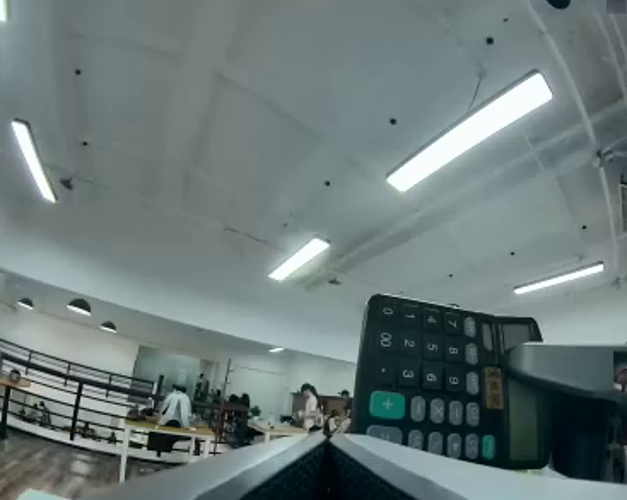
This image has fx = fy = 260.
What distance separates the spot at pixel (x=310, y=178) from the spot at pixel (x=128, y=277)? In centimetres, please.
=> 300.3 cm.
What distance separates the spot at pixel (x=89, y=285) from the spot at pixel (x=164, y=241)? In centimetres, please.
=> 134.2 cm.
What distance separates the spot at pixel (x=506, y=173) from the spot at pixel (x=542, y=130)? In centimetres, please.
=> 58.5 cm.
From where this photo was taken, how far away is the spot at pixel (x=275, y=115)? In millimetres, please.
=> 2459 mm.
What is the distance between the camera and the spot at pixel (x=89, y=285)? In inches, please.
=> 122.5 in.
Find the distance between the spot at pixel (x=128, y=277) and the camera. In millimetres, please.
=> 3483 mm.
